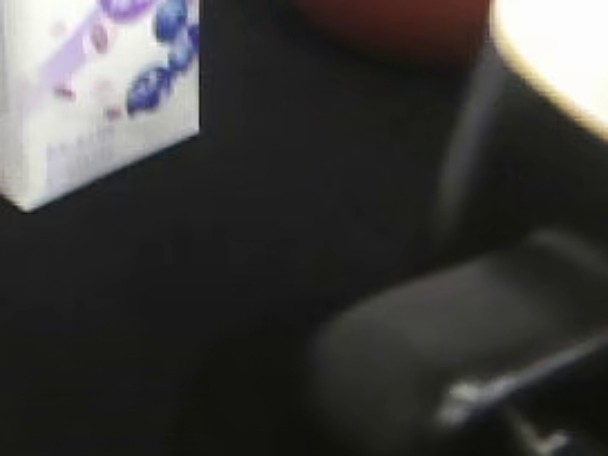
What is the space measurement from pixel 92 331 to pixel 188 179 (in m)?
0.057

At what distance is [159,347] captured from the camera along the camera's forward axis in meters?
0.201

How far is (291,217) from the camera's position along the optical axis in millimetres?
241

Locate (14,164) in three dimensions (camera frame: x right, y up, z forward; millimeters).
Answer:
(-61, 13, 229)

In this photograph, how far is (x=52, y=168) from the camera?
0.763 feet

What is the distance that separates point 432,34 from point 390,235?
0.272 ft

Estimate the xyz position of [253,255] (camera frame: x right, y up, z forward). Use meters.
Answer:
(-0.010, -0.006, 0.228)

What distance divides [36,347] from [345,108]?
11.9cm

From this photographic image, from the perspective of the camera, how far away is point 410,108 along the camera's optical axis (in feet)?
0.949

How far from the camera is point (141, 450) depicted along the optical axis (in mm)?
179

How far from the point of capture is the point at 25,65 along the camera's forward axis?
0.716 feet

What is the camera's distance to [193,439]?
0.183m

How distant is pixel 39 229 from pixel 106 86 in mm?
35

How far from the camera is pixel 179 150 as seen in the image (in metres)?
0.258

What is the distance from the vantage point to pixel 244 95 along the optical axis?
28.6 cm

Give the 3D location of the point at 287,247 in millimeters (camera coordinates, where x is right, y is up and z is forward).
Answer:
(-4, -4, 232)
